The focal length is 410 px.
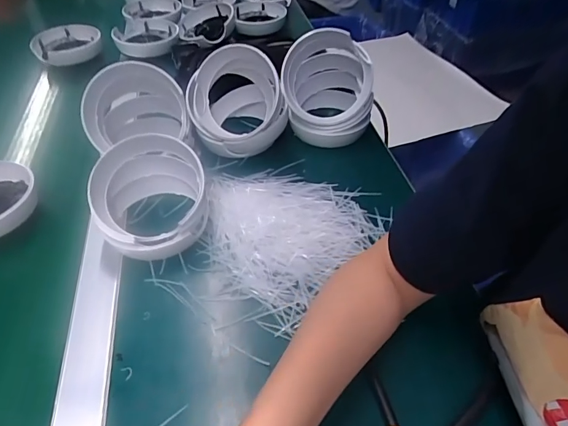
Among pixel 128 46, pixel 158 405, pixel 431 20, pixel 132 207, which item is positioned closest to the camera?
pixel 158 405

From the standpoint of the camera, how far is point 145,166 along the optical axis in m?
0.477

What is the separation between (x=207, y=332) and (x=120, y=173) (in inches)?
8.71

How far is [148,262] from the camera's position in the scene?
0.427m

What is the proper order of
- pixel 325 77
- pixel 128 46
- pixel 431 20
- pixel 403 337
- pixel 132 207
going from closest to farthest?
pixel 403 337 < pixel 132 207 < pixel 325 77 < pixel 128 46 < pixel 431 20

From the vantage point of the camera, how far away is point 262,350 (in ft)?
1.187

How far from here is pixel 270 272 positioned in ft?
1.361

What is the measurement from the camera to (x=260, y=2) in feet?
2.825

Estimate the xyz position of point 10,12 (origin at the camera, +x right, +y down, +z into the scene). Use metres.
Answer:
(-0.786, -0.577, 1.169)

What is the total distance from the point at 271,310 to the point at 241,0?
2.375 ft

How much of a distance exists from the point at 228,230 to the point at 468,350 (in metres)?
0.264

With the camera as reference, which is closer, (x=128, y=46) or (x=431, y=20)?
(x=128, y=46)

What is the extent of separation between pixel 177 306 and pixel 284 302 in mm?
103

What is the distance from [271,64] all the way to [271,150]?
0.113m

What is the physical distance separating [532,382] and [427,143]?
2.170 feet

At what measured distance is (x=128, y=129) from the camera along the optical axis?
1.940ft

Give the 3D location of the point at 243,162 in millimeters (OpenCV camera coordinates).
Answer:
(-54, -68, 543)

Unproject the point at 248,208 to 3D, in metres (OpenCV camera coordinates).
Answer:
(-0.041, -0.005, 0.471)

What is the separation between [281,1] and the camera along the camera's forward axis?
2.893 feet

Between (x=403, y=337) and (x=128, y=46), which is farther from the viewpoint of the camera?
(x=128, y=46)

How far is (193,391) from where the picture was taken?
0.338 meters

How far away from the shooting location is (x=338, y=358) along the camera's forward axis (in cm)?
28.9

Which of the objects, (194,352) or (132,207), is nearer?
(194,352)
